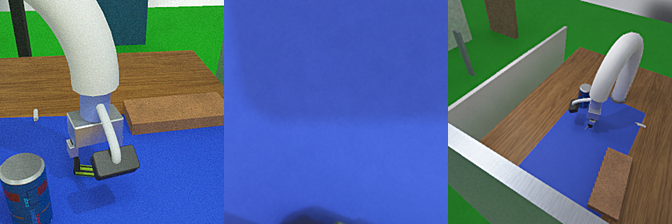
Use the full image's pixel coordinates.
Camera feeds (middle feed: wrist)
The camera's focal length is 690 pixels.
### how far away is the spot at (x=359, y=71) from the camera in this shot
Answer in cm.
11.2 cm

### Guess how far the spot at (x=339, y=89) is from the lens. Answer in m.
0.114 m

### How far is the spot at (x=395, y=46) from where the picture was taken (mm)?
110 mm

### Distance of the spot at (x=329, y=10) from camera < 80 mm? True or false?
false

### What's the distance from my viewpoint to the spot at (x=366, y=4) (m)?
0.107 m

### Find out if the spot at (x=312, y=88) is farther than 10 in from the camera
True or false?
false

